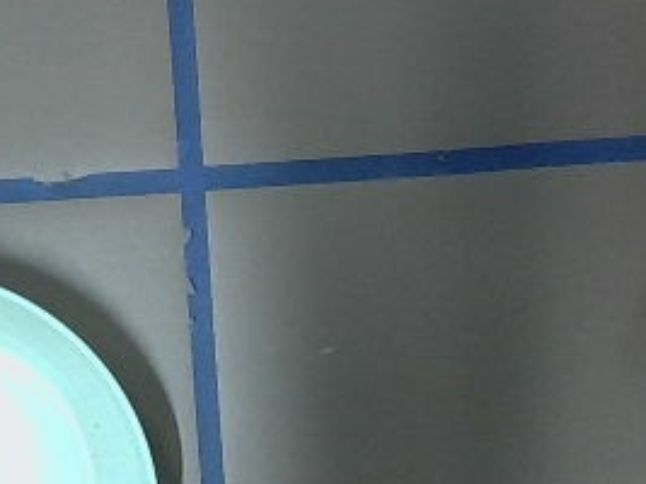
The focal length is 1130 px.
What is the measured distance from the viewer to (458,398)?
0.461 meters

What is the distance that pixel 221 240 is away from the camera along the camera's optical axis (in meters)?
0.453

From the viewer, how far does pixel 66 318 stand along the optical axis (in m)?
0.453

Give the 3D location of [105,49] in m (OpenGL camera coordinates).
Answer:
(-0.085, 0.075, -0.445)

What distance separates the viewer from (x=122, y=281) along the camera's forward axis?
0.453 meters

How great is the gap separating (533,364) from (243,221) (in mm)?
131

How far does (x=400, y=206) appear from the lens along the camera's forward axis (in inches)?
17.86

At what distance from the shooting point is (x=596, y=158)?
0.455 m

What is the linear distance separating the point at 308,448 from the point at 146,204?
0.119 metres

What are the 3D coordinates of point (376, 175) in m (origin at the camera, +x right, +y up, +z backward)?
(0.021, 0.026, -0.452)

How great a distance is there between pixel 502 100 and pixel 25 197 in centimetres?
19.2

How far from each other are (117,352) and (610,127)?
21.5cm

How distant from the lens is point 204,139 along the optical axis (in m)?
0.449

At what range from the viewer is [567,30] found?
0.450 metres

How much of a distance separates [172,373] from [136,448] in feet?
0.114

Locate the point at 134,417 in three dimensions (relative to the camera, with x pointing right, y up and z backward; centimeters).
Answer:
(-7.4, -6.8, -43.5)

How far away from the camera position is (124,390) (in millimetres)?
459

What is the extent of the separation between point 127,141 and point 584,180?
18.1 centimetres
